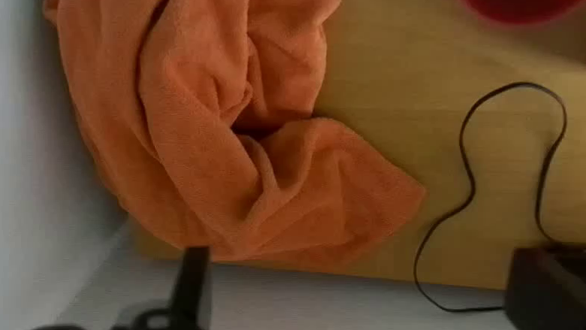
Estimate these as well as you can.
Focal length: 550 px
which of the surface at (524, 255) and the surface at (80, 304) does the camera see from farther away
The surface at (80, 304).
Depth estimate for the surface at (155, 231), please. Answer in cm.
55.6 cm.
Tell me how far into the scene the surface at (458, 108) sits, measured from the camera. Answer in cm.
55.4 cm.
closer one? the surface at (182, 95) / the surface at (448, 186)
The surface at (182, 95).
